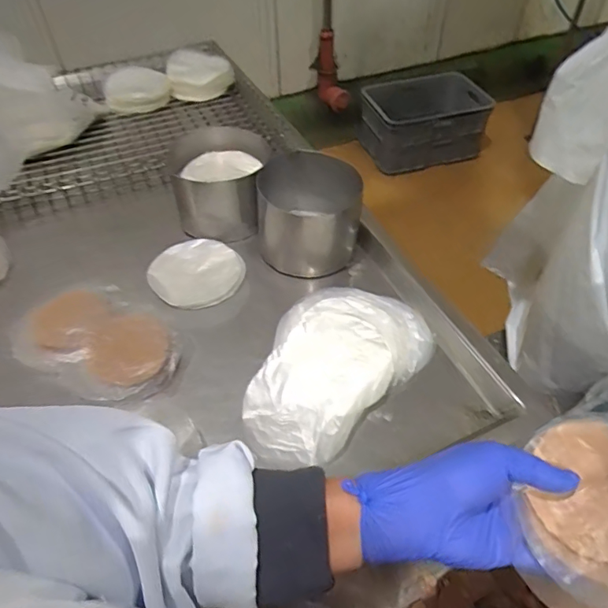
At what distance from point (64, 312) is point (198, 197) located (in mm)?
233

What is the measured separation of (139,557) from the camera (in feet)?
0.90

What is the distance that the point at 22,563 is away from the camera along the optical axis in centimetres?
21.6

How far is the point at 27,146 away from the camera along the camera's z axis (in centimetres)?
79.1

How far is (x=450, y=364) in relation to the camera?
57.1 centimetres

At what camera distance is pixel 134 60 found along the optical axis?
1.03 meters

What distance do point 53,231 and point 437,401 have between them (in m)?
0.61

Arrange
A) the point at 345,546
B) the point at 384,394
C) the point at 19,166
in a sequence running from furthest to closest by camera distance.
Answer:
the point at 19,166, the point at 384,394, the point at 345,546

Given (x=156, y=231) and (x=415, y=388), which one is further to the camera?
(x=156, y=231)

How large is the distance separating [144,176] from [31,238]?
0.638 feet

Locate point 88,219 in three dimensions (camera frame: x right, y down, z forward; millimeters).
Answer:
(-342, -134, 786)

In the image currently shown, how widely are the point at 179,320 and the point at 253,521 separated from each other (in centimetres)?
34.9

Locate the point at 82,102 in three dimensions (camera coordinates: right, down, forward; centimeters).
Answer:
(-38.8, -35.2, 86.7)

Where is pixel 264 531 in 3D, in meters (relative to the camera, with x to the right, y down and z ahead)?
(-0.025, 0.142, 0.310)

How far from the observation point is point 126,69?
99.7cm

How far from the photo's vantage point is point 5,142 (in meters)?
0.77

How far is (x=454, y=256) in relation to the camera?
1.96m

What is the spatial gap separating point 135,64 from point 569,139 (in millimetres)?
842

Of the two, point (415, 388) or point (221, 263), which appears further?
point (221, 263)

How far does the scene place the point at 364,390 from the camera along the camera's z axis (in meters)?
0.53

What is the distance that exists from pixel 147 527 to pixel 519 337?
828 millimetres

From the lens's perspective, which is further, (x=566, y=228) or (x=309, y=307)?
(x=566, y=228)

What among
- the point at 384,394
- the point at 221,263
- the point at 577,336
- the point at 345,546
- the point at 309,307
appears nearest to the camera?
the point at 345,546
